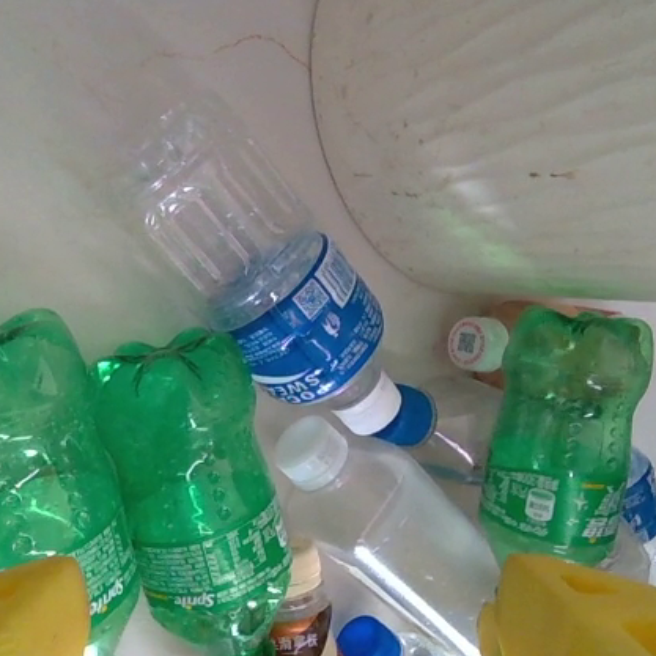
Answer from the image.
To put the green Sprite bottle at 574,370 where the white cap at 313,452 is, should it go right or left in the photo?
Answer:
left
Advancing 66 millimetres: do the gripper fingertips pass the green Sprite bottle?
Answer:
no
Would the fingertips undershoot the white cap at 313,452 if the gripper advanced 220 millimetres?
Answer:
no
